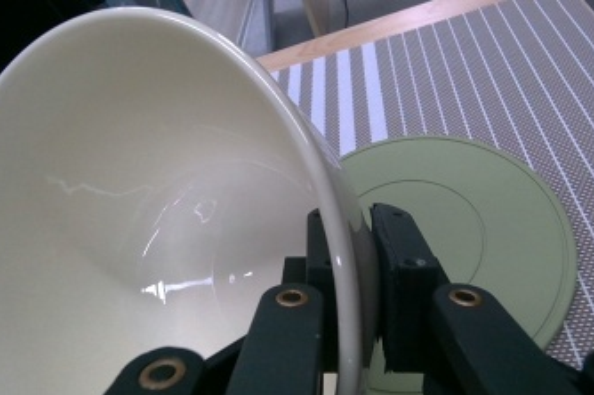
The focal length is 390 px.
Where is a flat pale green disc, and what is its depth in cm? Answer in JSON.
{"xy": [482, 232], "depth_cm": 19.6}
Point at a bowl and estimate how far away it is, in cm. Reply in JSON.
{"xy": [127, 223], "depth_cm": 18.1}
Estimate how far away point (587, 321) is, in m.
0.162
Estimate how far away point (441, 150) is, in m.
0.236
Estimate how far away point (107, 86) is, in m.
0.144
